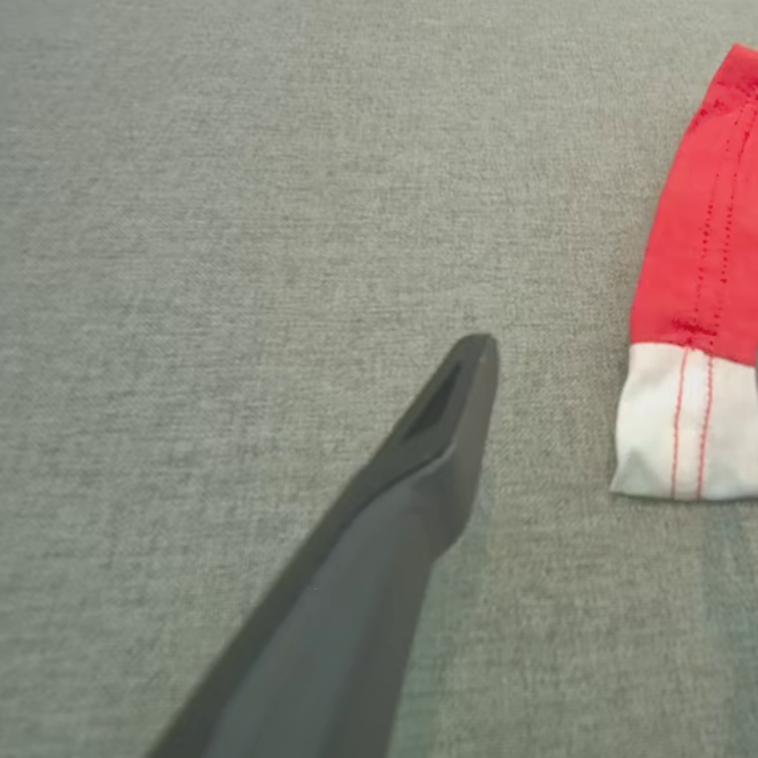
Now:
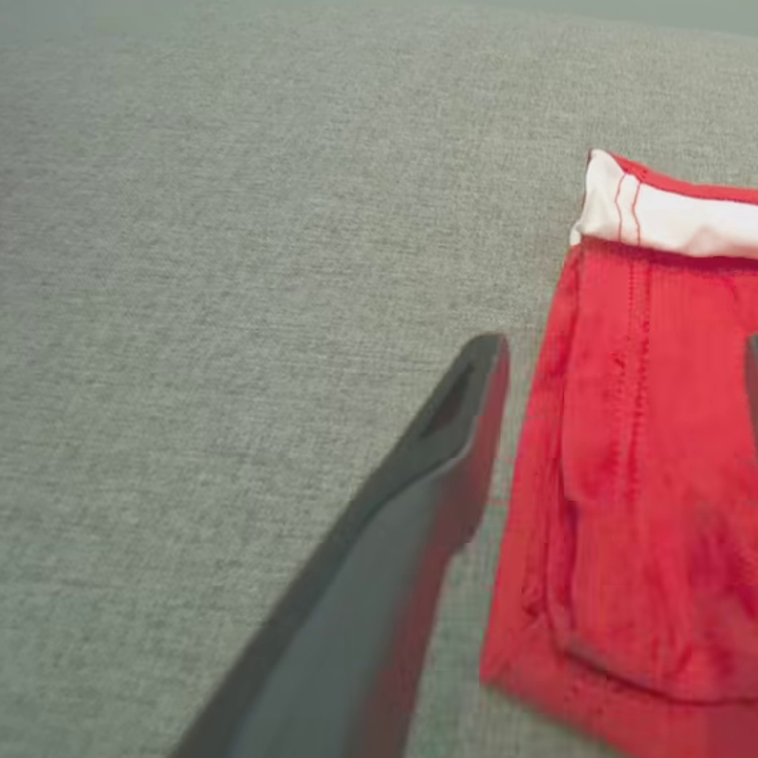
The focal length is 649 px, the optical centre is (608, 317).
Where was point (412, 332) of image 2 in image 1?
[292, 197]
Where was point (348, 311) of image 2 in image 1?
[225, 185]
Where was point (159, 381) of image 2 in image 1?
[33, 255]
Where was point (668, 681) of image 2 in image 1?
moved
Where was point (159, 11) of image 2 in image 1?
out of view
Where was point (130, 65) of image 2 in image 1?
out of view
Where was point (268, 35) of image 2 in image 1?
out of view
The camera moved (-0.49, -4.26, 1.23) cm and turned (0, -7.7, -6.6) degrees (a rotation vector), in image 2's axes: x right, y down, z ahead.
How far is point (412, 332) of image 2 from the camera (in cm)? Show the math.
In image 1: (292, 197)
Lens distortion: small
Without the rotation = (292, 197) rotated by (0, 7.7, 6.6) degrees = (408, 174)
Disparity in y = 174 − 332 = -158 px
Pixels from centre = 174 − 317 = -143 px
Depth = (focal length × move down − pixels from centre × move ahead) / disparity = (649 × (-4.26) − (-143) × 1.23) / (-158) = (-2764.74 − (-175.89)) / (-158) = -2588.85 / (-158) = 16.4 cm
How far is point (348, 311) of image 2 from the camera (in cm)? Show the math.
In image 1: (225, 185)
Lens distortion: small
Without the rotation = (225, 185) rotated by (0, 7.7, 6.6) degrees = (350, 158)
Disparity in y = 158 − 311 = -153 px
Pixels from centre = 158 − 317 = -159 px
Depth = (focal length × move down − pixels from centre × move ahead) / disparity = (649 × (-4.26) − (-159) × 1.23) / (-153) = (-2764.74 − (-195.57)) / (-153) = -2569.17 / (-153) = 16.8 cm
